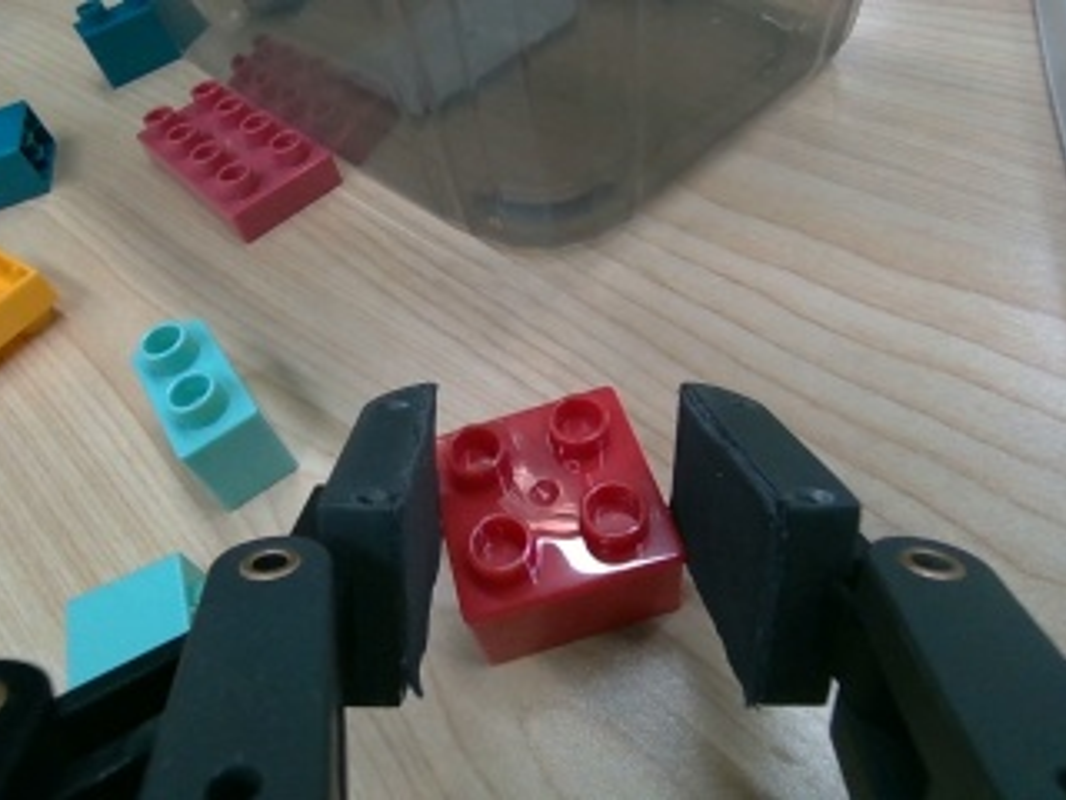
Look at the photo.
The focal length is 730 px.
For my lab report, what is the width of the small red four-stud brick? Approx. 28 millimetres.
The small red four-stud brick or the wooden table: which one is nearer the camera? The small red four-stud brick.
